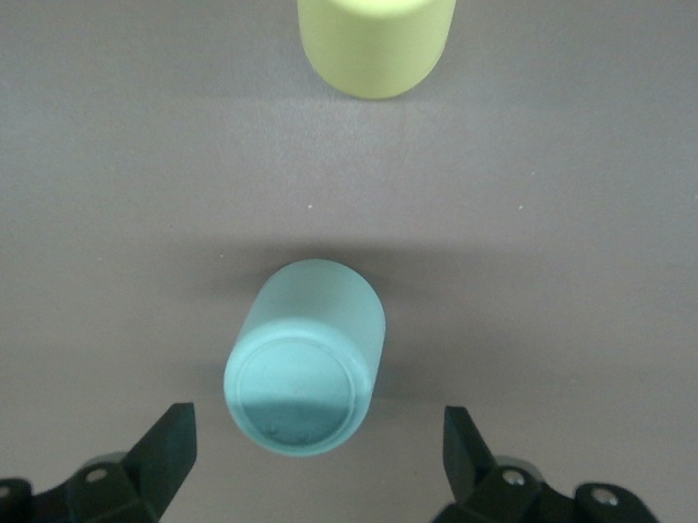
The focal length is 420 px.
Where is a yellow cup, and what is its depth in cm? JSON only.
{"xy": [372, 48], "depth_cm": 16.7}
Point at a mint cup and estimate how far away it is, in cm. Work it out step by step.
Pixel: (301, 369)
Edges: (237, 340), (375, 375)
Size in the image = √((375 - 237)² + (375 - 340)²) = 142 px
Real size ≈ 5.4 cm
Depth = focal length × real size / size in the image = 420 × 5.4 / 142 = 16.0 cm
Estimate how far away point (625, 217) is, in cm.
22.8
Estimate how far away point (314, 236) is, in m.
0.232
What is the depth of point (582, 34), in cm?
21.4
